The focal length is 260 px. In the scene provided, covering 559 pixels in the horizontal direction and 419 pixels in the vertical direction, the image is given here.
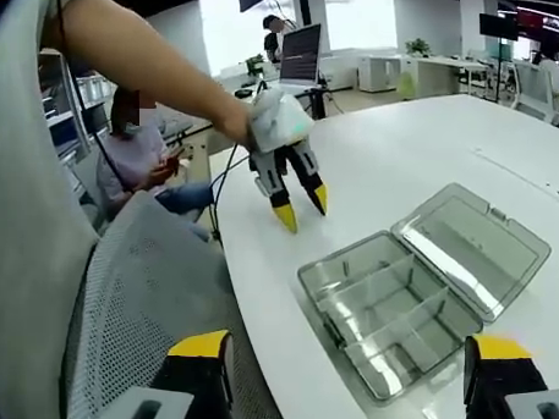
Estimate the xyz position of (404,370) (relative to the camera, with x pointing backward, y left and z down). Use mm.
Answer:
(-186, -109, 153)

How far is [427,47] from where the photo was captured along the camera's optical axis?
10.400 feet

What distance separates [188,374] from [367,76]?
490.3cm

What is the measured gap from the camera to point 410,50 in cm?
333.6

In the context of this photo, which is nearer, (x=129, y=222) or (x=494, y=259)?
(x=494, y=259)

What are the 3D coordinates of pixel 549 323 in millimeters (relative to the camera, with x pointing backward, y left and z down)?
(-143, -291, 129)

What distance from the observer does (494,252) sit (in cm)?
20.0

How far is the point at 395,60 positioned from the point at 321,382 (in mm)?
4735

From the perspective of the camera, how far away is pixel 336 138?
68.2cm

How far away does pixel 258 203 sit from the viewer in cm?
49.6

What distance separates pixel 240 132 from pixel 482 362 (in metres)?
0.356

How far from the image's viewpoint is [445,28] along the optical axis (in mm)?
3696

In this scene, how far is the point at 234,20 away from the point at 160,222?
14.282 feet

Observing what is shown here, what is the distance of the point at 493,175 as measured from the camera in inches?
15.14

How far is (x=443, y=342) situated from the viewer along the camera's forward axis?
192 millimetres

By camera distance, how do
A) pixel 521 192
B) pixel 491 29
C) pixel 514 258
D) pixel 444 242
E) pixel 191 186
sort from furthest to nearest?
pixel 491 29 → pixel 191 186 → pixel 521 192 → pixel 444 242 → pixel 514 258

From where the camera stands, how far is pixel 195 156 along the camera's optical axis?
333.7 centimetres

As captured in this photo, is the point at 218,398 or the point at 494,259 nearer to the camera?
the point at 218,398

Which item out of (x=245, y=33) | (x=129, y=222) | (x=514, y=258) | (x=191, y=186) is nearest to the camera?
(x=514, y=258)

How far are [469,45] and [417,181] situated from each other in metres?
5.583

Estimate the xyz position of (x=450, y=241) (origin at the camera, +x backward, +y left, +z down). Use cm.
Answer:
(-24.2, -19.1, 3.5)

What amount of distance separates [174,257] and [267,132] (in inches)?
7.58
